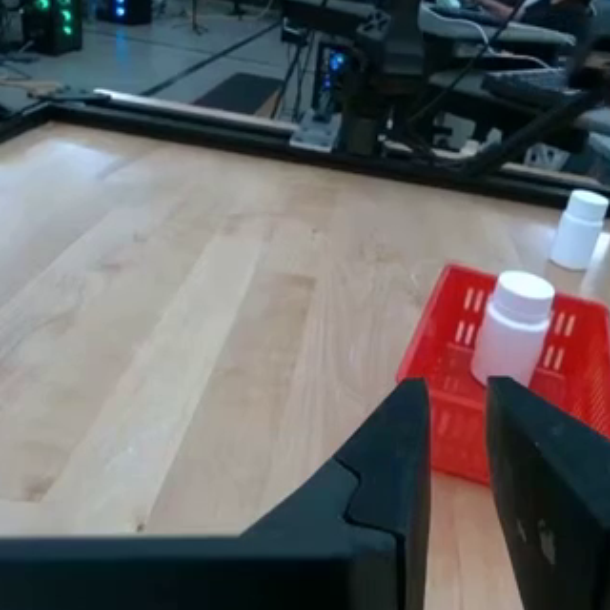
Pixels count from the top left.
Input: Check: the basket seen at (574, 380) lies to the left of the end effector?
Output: no
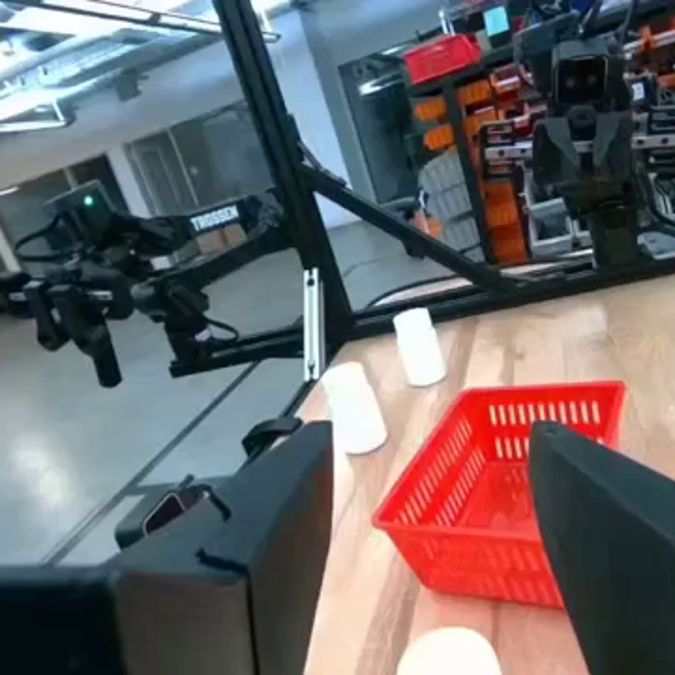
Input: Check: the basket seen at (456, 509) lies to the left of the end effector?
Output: no
